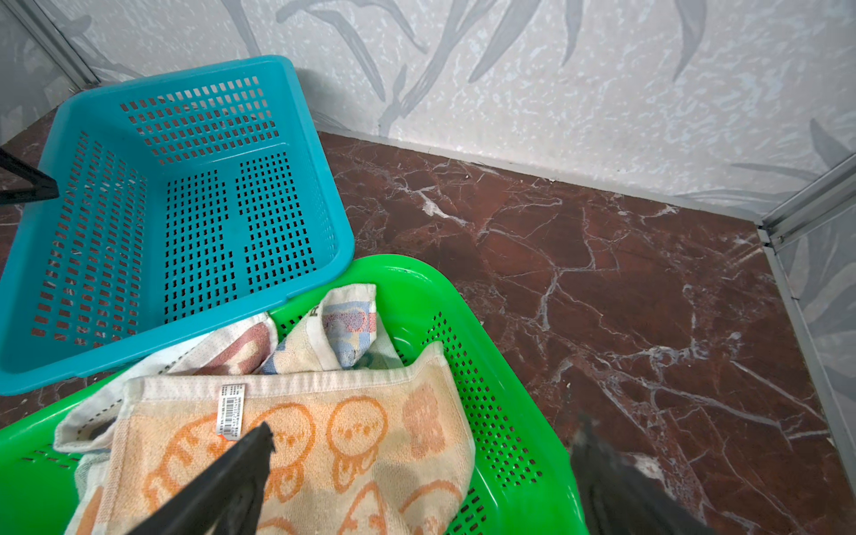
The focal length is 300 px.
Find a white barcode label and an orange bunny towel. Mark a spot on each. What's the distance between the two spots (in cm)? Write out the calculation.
White barcode label: pixel (230, 407), depth ≈ 21.2 cm
Orange bunny towel: pixel (372, 459), depth ≈ 22.7 cm
Offset in the image plane ≈ 10.7 cm
Depth offset = 22.7 - 21.2 = 1.5 cm
Total distance = √(offset in the image plane² + depth offset²) = √(10.7² + 1.5²) = 10.8 cm
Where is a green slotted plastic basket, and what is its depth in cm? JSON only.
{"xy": [521, 496], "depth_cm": 21.4}
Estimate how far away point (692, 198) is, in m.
0.457
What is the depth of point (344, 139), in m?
0.487
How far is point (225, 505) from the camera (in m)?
0.073
